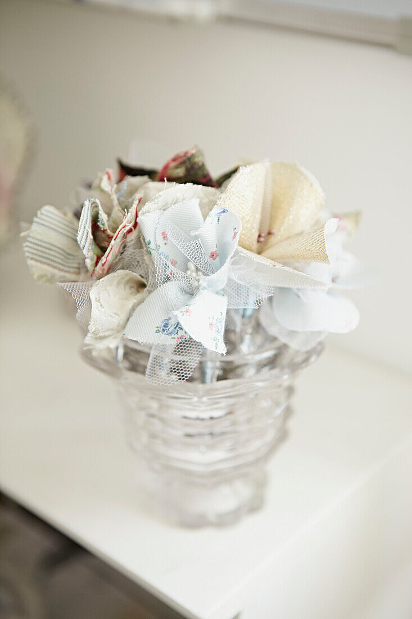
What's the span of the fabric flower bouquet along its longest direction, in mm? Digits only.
219
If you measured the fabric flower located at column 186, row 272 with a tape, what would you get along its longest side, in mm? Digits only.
97
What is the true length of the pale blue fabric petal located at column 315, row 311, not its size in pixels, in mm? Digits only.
60
